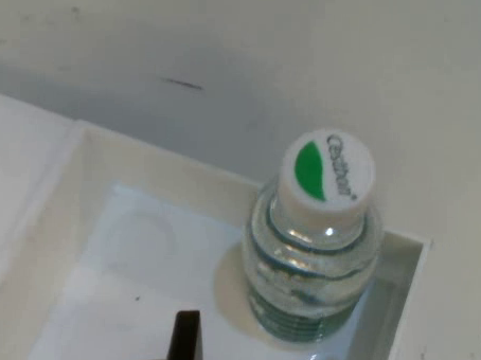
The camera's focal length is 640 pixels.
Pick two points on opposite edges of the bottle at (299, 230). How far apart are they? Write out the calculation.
Real size ≈ 5.3 cm
Endpoints: (251, 213), (376, 257)
Apparent size = √((376 − 251)² + (257 − 213)²) = 133 px
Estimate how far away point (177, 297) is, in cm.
39.6
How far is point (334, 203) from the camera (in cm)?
21.0
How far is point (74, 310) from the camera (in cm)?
39.7
